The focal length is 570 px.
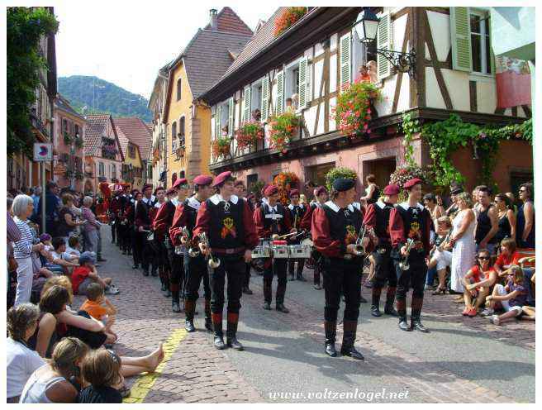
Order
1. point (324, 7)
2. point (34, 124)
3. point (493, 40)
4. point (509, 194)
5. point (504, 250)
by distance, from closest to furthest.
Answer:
point (493, 40) < point (504, 250) < point (509, 194) < point (324, 7) < point (34, 124)

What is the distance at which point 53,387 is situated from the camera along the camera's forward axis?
3.74m

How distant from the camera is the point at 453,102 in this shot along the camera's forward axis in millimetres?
12492

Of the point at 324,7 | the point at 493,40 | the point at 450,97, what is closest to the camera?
the point at 493,40

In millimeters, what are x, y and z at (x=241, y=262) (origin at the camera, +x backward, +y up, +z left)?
(-6469, -652, 333)

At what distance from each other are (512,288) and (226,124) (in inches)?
682

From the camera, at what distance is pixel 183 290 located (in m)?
8.43

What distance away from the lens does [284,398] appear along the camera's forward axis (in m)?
4.75

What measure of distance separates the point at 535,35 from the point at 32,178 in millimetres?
24758

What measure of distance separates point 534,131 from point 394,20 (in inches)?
307

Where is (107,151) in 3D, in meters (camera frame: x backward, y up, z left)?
(-63.28, 5.92, 18.13)

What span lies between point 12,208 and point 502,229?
7.60 metres

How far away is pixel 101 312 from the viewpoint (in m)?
6.16

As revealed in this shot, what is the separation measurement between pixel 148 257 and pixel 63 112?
122ft

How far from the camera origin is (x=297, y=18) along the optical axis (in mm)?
18375

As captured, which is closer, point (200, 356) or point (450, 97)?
point (200, 356)

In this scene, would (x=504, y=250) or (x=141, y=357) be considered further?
(x=504, y=250)

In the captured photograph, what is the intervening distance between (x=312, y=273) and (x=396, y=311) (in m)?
4.59

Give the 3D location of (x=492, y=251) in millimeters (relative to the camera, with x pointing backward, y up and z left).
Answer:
(-9367, -768, -3649)

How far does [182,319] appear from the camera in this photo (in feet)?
25.7

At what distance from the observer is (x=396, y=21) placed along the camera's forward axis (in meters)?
12.9

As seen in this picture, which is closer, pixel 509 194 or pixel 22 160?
pixel 509 194

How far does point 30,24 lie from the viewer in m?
11.2
